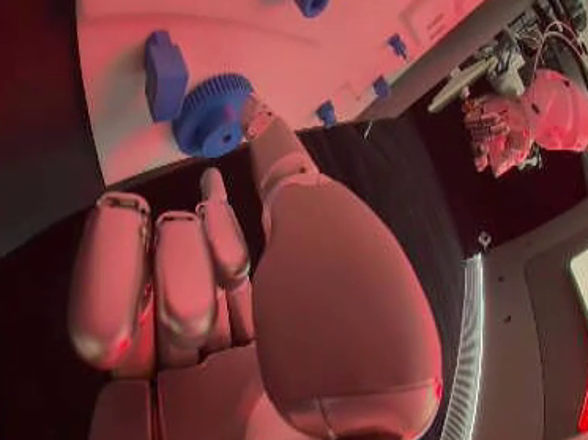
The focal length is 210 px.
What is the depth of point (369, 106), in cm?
35.0
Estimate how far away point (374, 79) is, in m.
0.244
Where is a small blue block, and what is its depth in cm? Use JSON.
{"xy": [167, 71], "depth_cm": 7.0}
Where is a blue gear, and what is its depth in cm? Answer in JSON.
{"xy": [208, 125], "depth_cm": 12.5}
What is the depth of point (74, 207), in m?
0.129
